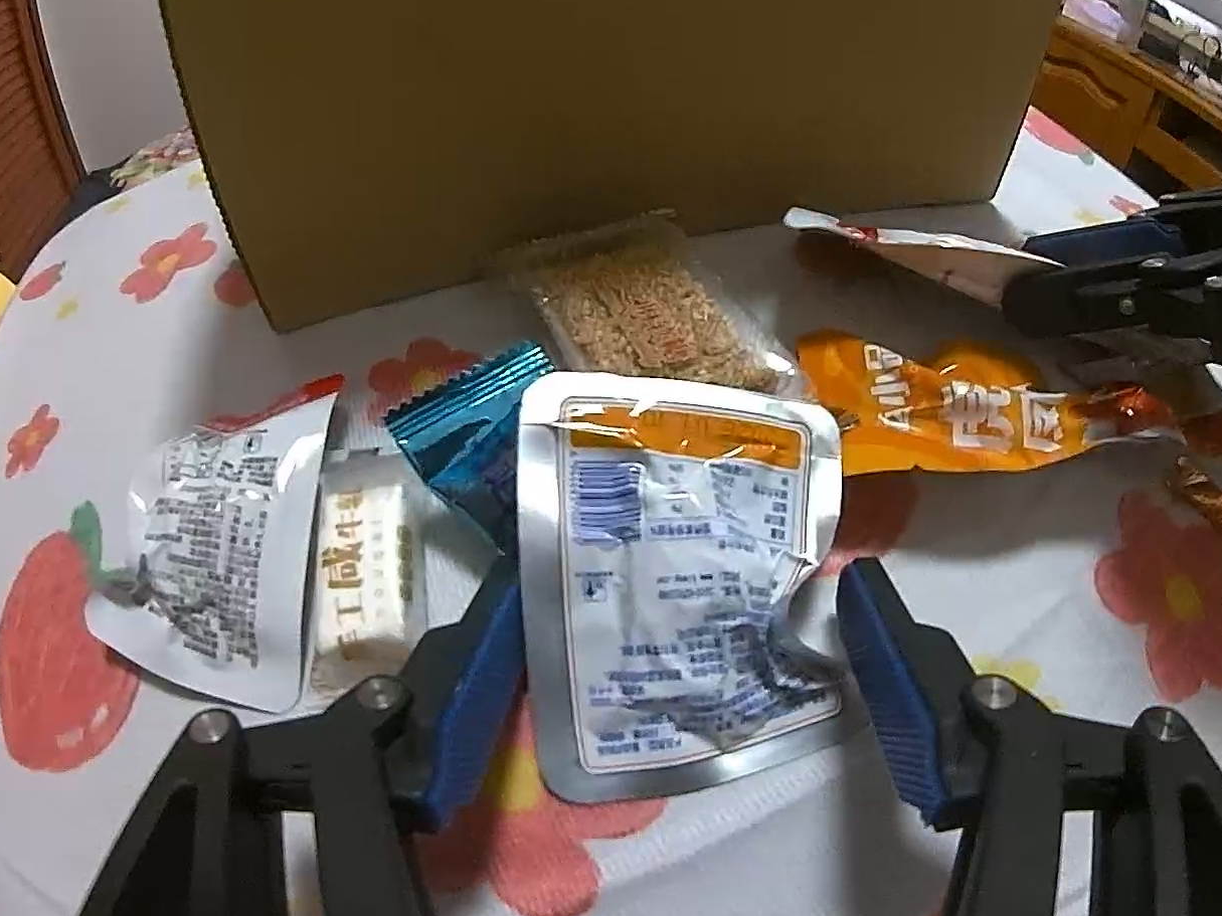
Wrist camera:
Across the image, toward the blue wrapper, which way does the orange packet need to go? Left or right?

left

Quick one: in the image, is the silver foil pouch down or up from the grain bar located at x=649, y=319?

down

Seen in the photo, is the blue wrapper positioned left or right of the silver foil pouch?

left

In the photo, is the grain bar located at x=649, y=319 right or left of the nougat bar located at x=367, y=570?

right

with the orange packet as reference, is the silver foil pouch up or down in the image

down

Does the silver foil pouch measure narrower than 13 cm? Answer yes or no.

yes

